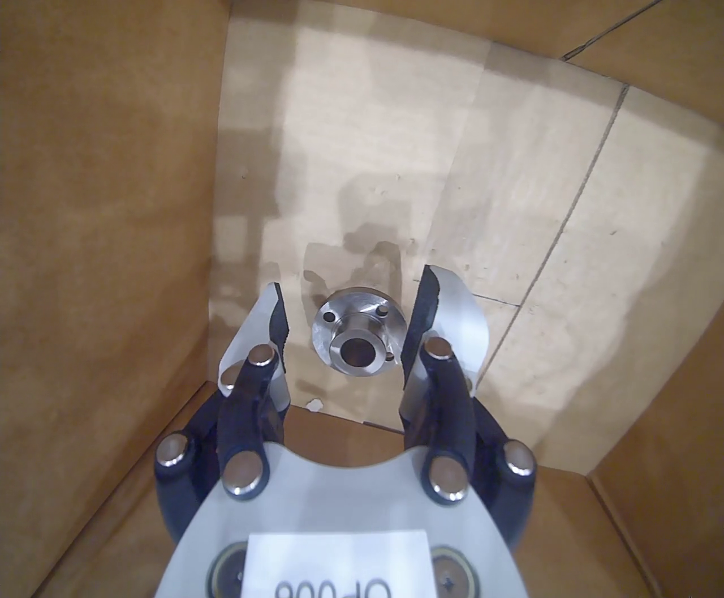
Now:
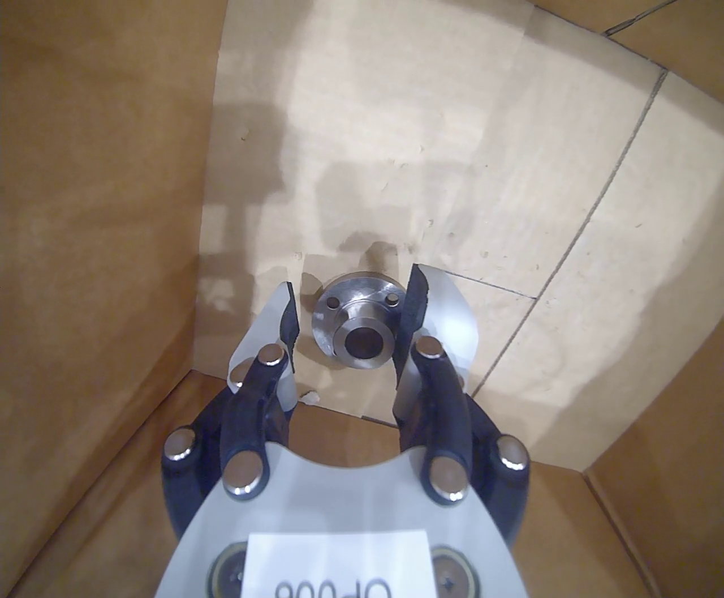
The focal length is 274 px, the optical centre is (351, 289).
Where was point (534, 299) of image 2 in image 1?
[517, 306]
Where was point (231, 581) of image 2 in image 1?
on the gripper
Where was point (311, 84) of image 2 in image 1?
[299, 126]
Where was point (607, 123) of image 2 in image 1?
[572, 140]
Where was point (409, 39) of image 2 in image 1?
[382, 83]
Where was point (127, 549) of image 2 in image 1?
[148, 538]
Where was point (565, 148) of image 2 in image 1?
[533, 166]
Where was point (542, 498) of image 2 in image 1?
[542, 500]
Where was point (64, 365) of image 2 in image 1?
[97, 376]
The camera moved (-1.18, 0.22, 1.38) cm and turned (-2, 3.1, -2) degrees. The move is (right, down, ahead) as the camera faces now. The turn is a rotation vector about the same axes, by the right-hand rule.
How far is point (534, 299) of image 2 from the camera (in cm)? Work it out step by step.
Match in image 1: (517, 306)
Lens distortion: small
Corrected for the turn = (517, 306) rotated by (2, -3.1, 2) degrees = (497, 301)
Shift in x = 497 - 534 = -37 px
Pixels from centre = 497 - 351 = 146 px
Depth = (focal length * move right - pixels from centre * move ahead) / shift = (274 * (-1.18) - 146 * 1.38) / (-37) = (-323.32 - 201.48) / (-37) = -524.8 / (-37) = 14.2 cm
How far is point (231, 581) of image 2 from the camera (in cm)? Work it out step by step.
Match in image 1: it moves with the camera, so can't triangulate
Depth ≈ 4.5 cm
